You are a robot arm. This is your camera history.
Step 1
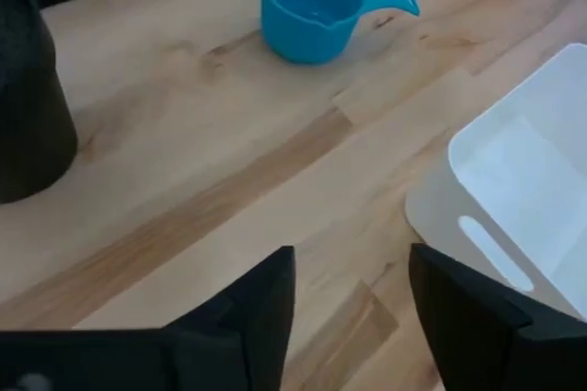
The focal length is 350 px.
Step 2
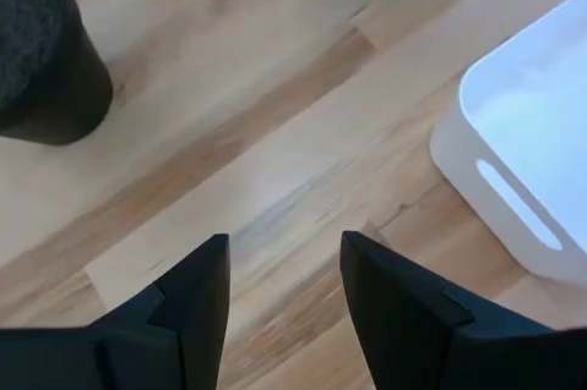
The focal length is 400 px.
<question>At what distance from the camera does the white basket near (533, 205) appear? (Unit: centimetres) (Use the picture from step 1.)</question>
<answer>32.1</answer>
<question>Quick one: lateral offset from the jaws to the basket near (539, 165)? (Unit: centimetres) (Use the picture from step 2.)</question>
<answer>19.6 to the right</answer>
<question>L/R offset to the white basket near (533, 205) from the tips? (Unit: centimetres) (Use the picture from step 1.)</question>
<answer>18.5 to the right</answer>
